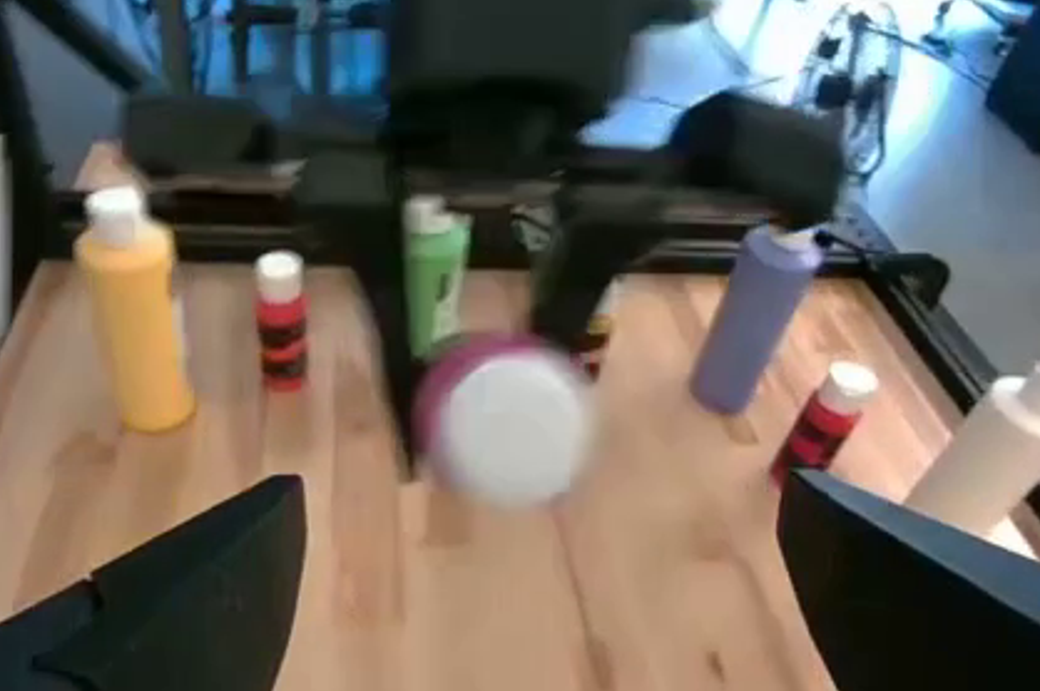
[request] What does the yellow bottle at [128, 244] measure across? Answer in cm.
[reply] 4.3
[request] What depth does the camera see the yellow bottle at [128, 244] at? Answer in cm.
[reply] 44.1
